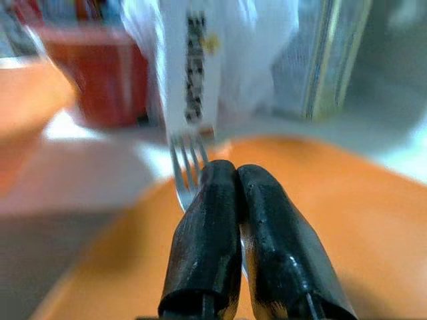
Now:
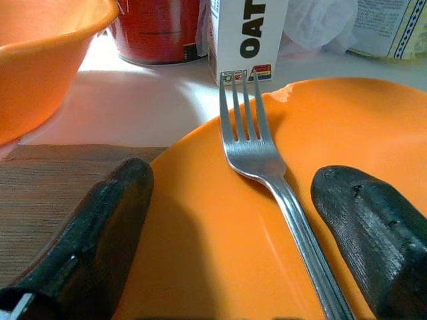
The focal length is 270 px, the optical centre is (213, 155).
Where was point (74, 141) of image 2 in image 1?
[35, 207]
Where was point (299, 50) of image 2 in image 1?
[234, 113]
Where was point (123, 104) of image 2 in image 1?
[81, 168]
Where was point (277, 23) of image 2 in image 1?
[212, 95]
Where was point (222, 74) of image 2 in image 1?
[171, 136]
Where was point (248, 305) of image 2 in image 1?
out of view
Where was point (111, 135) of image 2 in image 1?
[72, 198]
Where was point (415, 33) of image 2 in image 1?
[318, 99]
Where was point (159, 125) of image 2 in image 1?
[117, 185]
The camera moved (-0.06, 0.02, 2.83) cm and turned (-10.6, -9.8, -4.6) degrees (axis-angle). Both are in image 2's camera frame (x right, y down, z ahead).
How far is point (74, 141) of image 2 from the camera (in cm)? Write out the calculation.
Same point in image 1: (35, 207)
Lens distortion: small
Corrected for the turn = (35, 207) rotated by (10.6, 9.8, 4.6) degrees = (96, 143)
Disparity in x = 96 − 74 = 22 px
Pixels from centre = 96 − 213 = -117 px
Depth = (focal length × move right − pixels from centre × move ahead) ÷ disparity = (270 × (-0.06) − (-117) × 2.83) ÷ 22 = (-16.2 − (-331.11)) ÷ 22 = 314.91 ÷ 22 = 14.3 cm
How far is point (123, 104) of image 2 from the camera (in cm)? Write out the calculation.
Same point in image 1: (81, 168)
Lens distortion: small
Corrected for the turn = (81, 168) rotated by (10.6, 9.8, 4.6) degrees = (135, 110)
Disparity in x = 135 − 123 = 12 px
Pixels from centre = 135 − 213 = -78 px
Depth = (focal length × move right − pixels from centre × move ahead) ÷ disparity = (270 × (-0.06) − (-78) × 2.83) ÷ 12 = (-16.2 − (-220.74)) ÷ 12 = 204.54 ÷ 12 = 17.0 cm
